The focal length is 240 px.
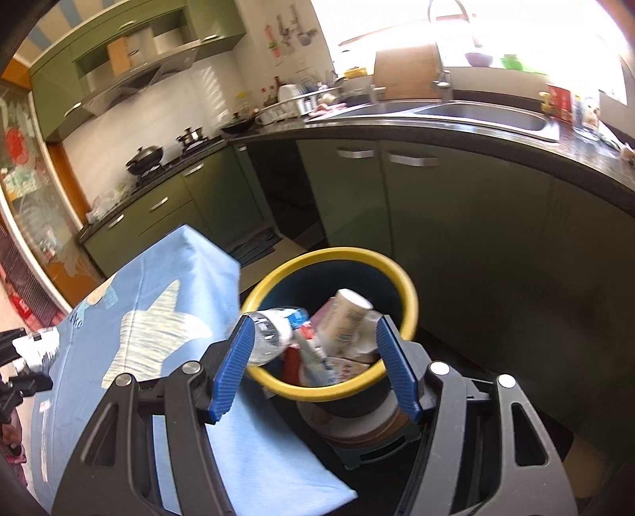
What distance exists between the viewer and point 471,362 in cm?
67.2

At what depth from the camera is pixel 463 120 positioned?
36.0cm

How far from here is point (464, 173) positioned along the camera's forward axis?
0.374 m

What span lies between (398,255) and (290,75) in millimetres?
1459

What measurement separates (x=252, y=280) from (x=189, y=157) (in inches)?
36.79

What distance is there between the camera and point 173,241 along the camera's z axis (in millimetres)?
456

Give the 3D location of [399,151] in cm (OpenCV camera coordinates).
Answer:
(19.0, -24.3, 48.0)

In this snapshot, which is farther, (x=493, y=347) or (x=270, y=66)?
(x=270, y=66)

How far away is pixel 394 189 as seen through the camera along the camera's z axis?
568 millimetres

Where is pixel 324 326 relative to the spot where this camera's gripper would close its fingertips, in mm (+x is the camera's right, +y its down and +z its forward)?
(12, 46, 173)

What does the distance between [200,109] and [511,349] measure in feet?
7.967

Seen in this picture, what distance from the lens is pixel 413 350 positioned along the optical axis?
0.087m

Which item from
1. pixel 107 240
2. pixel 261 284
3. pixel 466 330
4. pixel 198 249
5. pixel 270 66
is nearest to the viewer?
pixel 261 284

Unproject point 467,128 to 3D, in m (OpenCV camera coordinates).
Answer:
(0.278, -0.239, 0.327)

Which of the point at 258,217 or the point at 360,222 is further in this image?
the point at 258,217

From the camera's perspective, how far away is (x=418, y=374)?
7.3 centimetres

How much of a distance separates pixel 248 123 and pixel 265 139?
70.7 centimetres

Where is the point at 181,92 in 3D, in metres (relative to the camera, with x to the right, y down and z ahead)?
(-1.108, -1.408, 1.460)

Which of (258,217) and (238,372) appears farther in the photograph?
(258,217)

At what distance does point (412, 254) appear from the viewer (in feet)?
2.148

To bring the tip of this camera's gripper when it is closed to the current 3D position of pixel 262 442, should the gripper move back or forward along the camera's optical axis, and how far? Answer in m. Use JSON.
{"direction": "forward", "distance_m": 0.066}

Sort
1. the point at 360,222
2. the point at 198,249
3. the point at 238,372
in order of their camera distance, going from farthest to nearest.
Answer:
1. the point at 360,222
2. the point at 198,249
3. the point at 238,372

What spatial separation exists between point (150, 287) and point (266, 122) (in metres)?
1.396

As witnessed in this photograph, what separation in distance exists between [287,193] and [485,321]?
100.2 cm

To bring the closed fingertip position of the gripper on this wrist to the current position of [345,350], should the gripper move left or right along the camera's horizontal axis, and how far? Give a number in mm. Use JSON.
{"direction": "right", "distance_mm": 40}

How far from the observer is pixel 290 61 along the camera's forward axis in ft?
4.058

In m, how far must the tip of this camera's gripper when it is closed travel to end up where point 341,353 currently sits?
0.194
